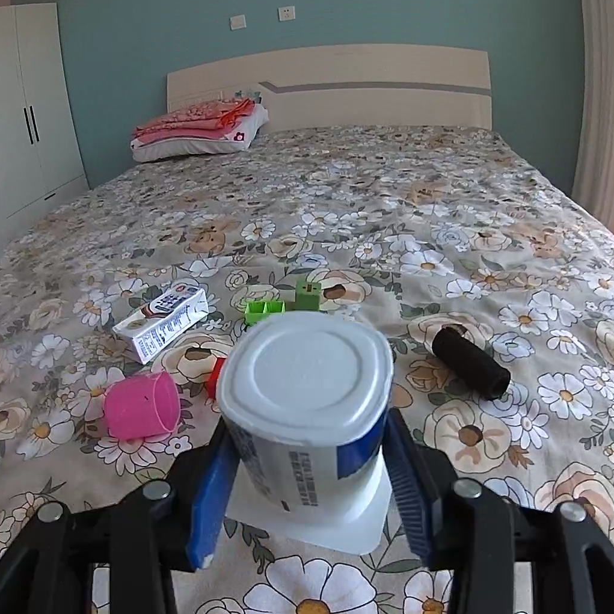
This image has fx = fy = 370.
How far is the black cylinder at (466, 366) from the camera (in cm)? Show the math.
True span ≈ 3.5 cm
Endpoints: (456, 377), (484, 349)
Span in pixels = √((484 - 456)² + (377 - 349)²) = 40 px
Depth = focal length × true span / span in pixels = 370 × 3.5 / 40 = 32.4 cm
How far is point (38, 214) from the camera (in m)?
1.838
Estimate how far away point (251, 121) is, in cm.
153.9
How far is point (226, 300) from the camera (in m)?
0.474
